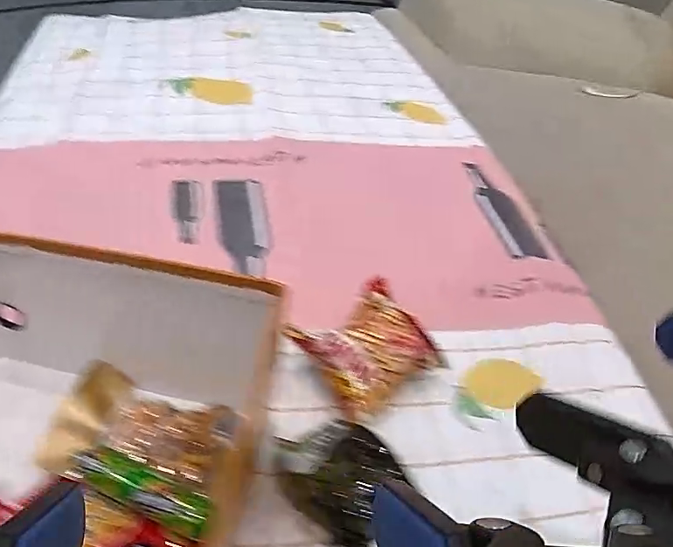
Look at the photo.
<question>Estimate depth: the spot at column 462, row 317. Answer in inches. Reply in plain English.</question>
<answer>The spot at column 462, row 317 lies at roughly 18.1 inches from the camera.</answer>
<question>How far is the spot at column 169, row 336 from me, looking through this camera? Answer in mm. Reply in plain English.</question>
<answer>The distance from the camera to the spot at column 169, row 336 is 332 millimeters.</answer>
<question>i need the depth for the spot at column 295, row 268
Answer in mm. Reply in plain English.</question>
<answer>The estimated depth of the spot at column 295, row 268 from the camera is 475 millimeters.</answer>
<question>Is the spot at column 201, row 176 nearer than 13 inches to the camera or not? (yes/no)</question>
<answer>No</answer>
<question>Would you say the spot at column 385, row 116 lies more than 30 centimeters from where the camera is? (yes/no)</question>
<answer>Yes</answer>
